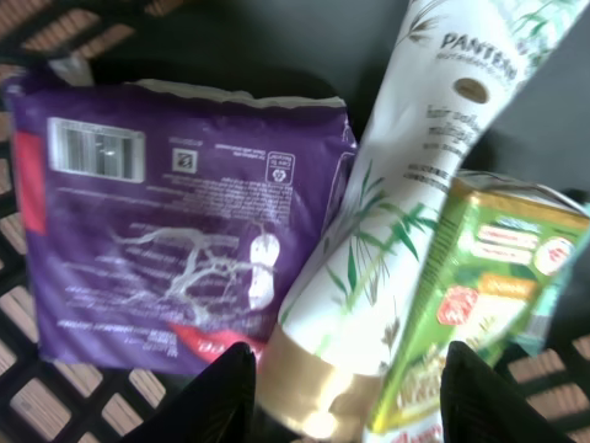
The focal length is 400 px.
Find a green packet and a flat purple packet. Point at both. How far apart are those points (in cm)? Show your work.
Green packet: pixel (503, 281), depth ~ 14.9 cm
Flat purple packet: pixel (181, 222), depth ~ 15.2 cm
Offset in the image plane ~ 12.3 cm
Depth offset = 15.2 - 14.9 = 0.3 cm
Straight-line distance = sqrt(offset in the image plane**2 + depth offset**2) = sqrt(12.3**2 + 0.3**2) = 12.3 cm
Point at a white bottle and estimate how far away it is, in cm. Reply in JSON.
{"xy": [405, 209], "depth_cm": 12.6}
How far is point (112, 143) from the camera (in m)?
0.144
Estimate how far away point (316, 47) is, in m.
0.185
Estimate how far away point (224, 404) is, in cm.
7.3
